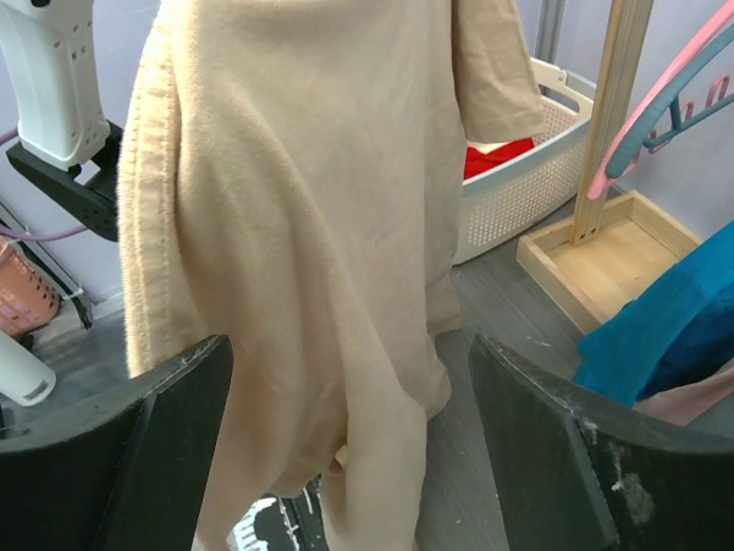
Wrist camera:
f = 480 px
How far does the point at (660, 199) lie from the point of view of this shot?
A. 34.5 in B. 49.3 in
A
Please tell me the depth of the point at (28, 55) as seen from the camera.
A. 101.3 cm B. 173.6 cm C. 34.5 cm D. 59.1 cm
C
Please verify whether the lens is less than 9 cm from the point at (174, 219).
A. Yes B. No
B
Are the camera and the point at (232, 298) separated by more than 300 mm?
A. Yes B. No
B
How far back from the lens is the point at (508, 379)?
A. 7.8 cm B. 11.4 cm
B
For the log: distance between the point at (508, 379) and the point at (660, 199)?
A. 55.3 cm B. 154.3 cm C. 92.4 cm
C
